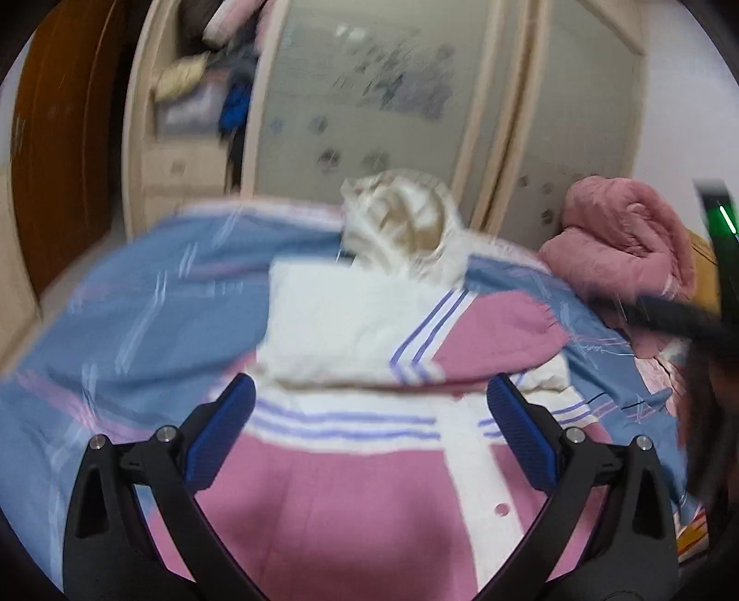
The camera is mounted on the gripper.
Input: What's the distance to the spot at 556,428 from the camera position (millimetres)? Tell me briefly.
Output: About 69 millimeters from the camera.
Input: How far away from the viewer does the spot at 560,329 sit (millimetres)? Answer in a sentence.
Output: Its depth is about 378 millimeters.
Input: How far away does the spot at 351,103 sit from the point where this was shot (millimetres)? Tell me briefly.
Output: Looks like 809 millimeters.
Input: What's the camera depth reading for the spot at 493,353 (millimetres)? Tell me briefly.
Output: Looks like 335 millimeters.
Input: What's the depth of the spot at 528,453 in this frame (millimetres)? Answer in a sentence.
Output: The camera is 71 millimeters from the spot at 528,453.
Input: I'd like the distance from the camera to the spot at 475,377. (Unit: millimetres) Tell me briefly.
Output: Around 318 millimeters.
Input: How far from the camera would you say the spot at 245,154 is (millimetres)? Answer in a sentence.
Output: I'd estimate 843 millimeters.
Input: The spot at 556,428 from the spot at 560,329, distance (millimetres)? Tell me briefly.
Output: approx 394 millimeters
